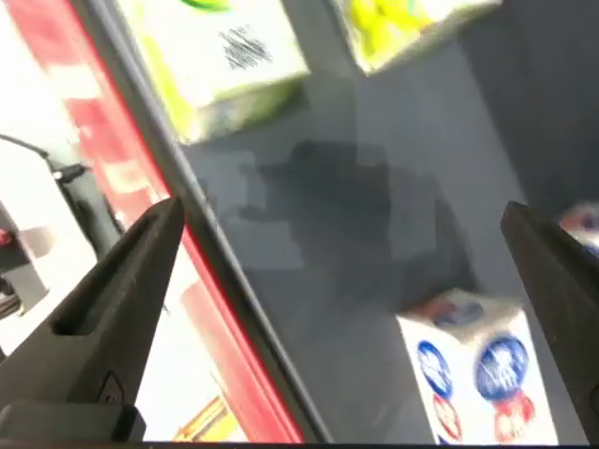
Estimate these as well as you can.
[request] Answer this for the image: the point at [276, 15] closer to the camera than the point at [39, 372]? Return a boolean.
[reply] False
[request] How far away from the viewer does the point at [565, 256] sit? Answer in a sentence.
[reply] The point at [565, 256] appears at a camera distance of 9.5 cm.
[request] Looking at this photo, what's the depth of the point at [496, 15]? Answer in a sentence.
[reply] The depth of the point at [496, 15] is 22.3 cm.
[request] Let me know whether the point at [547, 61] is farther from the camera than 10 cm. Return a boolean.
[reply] True
